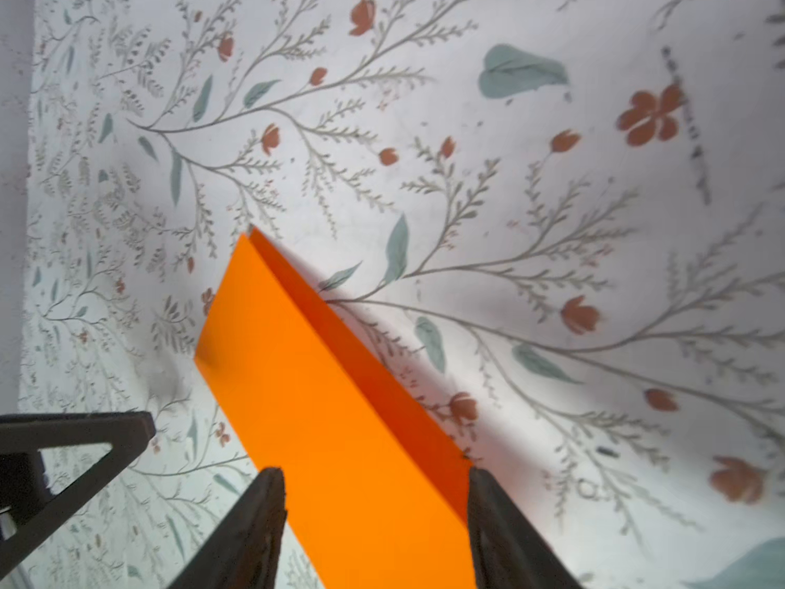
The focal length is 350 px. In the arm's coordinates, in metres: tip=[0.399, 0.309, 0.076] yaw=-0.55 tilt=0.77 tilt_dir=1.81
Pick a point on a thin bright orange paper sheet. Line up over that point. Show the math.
Thin bright orange paper sheet: at (324, 418)
Where the gripper would land: (450, 428)
Gap right in the picture ≈ -0.055 m
Gap up in the picture ≈ -0.002 m
Picture right, in the arm's axes = (cos(yaw), sin(yaw)) = (cos(-0.55), sin(-0.55)) = (0.853, -0.523)
Picture up, in the arm's axes = (-sin(yaw), cos(yaw)) = (0.523, 0.853)
Move = gap right × picture right + gap up × picture up = -0.055 × (0.853, -0.523) + (-0.002) × (0.523, 0.853) = (-0.048, 0.027) m
Goal = tip + move = (0.399, 0.309) + (-0.048, 0.027) = (0.351, 0.336) m
Length of the move = √((-0.048)² + 0.027²) = 0.055 m
Lined up before moving (within 0.02 m)? 0.055 ≥ 0.02, so no
